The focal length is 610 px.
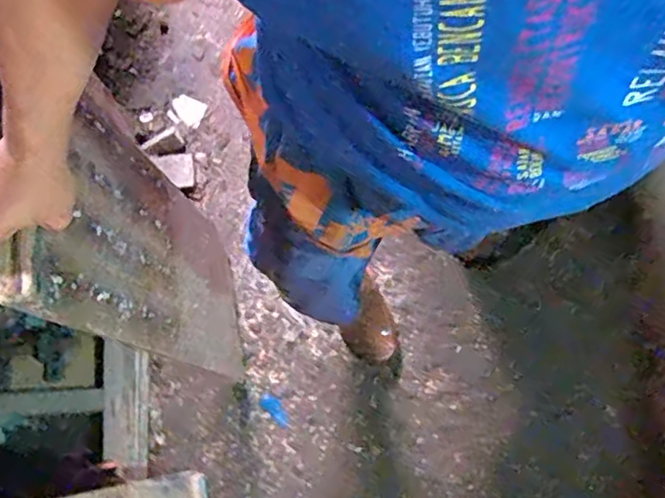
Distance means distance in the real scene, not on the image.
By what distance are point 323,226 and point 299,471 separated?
34.88 inches

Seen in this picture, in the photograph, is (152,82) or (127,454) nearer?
(127,454)

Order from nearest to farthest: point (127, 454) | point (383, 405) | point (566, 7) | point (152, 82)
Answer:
point (566, 7)
point (127, 454)
point (383, 405)
point (152, 82)

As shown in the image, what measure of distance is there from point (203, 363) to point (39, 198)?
825mm

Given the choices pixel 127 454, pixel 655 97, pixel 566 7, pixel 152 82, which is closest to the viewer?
pixel 566 7

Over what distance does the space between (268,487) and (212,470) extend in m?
0.123

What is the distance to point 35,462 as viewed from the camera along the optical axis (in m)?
1.282

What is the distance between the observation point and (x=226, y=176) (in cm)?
142.9

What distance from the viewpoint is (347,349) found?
52.62 inches

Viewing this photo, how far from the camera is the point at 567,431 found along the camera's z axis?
1.341m

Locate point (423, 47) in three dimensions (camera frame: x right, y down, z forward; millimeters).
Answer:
(40, -91, 276)

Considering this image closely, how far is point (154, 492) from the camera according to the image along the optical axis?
1.052 metres

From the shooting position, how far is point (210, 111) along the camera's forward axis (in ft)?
4.851

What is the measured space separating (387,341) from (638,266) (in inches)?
22.94

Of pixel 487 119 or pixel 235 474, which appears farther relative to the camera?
pixel 235 474

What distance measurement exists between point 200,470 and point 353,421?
0.338 meters

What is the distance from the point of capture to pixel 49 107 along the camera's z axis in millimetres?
479

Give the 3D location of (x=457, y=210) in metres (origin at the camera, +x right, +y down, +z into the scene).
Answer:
(0.088, -0.027, 0.434)

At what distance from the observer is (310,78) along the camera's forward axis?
0.383 m

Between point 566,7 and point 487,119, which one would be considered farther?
point 487,119

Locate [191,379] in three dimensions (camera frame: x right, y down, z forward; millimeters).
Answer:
(-309, 286, 1314)

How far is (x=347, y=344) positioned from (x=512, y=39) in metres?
1.115

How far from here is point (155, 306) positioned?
0.861 metres
